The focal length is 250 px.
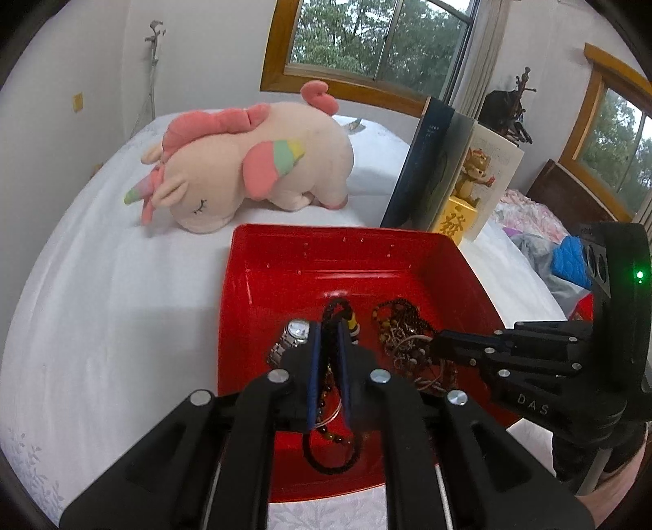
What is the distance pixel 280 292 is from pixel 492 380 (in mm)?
217

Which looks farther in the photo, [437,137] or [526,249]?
[526,249]

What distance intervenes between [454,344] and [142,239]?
376mm

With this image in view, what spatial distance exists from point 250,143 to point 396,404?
0.927 ft

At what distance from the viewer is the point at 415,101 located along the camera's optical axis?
1559 millimetres

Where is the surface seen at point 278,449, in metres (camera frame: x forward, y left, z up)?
(0.156, 0.038, -0.142)

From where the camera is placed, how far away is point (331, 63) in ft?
4.34

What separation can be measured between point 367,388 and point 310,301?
19.4 centimetres

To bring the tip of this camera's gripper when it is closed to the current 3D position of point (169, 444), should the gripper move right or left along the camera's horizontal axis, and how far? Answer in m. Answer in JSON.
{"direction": "left", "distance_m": 0.043}

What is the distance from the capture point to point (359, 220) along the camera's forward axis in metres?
0.39

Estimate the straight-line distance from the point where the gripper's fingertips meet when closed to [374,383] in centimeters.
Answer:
5.9

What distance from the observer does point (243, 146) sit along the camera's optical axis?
0.25 meters

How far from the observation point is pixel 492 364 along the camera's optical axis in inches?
4.65

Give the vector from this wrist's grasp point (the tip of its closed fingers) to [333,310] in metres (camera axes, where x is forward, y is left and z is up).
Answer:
(0.001, -0.003, 0.012)

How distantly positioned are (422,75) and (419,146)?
1.98 meters

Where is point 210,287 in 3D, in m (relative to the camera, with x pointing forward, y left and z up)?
(0.251, 0.126, -0.021)

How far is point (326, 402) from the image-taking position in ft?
0.63

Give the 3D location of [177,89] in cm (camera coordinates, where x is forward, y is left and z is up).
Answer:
(104.2, 92.6, 110.7)

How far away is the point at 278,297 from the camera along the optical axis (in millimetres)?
262

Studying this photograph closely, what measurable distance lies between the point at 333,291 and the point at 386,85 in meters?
1.95

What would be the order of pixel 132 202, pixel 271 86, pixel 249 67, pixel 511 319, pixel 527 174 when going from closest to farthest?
pixel 132 202 < pixel 511 319 < pixel 249 67 < pixel 271 86 < pixel 527 174

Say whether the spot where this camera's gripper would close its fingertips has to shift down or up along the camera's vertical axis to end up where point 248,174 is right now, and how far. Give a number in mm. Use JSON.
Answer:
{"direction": "up", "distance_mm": 135}

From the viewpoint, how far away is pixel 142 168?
405mm

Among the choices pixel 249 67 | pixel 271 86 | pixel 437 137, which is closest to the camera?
pixel 437 137

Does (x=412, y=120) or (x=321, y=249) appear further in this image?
(x=412, y=120)

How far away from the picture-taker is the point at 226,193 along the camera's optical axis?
0.844 ft
